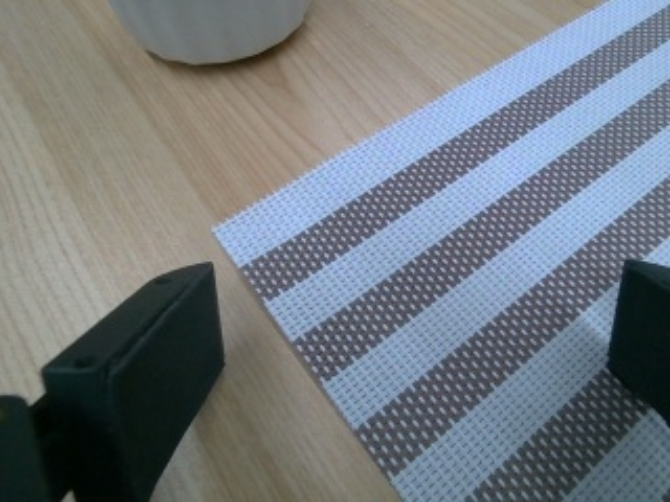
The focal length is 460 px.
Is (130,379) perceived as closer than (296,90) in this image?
Yes

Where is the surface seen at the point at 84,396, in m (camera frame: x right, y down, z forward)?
(-0.029, 0.017, 0.057)

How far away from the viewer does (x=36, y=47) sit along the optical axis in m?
0.16

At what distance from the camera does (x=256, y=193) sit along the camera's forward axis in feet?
0.40

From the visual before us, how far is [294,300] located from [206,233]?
2.9cm

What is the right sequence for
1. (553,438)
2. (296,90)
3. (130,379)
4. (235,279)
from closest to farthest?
(130,379)
(553,438)
(235,279)
(296,90)

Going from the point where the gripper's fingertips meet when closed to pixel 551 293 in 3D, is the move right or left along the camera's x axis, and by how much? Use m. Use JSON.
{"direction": "right", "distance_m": 0.031}

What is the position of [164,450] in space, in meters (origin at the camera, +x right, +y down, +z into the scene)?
(-0.024, 0.029, 0.068)

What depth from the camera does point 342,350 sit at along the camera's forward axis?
9.9 cm

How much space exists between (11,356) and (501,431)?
0.11 m

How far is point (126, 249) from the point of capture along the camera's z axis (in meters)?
0.12

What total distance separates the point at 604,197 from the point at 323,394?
8.7 cm

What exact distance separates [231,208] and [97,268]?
34 millimetres

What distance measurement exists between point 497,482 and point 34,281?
0.11 m

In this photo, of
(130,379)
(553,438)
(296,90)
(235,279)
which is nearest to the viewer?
(130,379)

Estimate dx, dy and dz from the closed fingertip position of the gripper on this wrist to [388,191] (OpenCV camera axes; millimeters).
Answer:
(-5, -22, 8)

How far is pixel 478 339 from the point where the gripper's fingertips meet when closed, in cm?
2.2

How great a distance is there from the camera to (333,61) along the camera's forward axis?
0.472ft

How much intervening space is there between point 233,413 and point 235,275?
0.03m

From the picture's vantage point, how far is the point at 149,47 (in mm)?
142

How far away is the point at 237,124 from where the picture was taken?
0.438 feet

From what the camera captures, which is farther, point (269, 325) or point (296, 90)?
point (296, 90)

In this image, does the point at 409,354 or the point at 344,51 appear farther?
the point at 344,51

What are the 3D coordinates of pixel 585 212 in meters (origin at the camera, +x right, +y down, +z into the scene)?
(0.064, -0.010, 0.111)

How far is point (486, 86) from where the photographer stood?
5.30 inches

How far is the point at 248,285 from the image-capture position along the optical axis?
0.358 feet

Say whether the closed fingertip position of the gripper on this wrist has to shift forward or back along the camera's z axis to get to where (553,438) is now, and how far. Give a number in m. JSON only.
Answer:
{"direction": "back", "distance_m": 0.024}
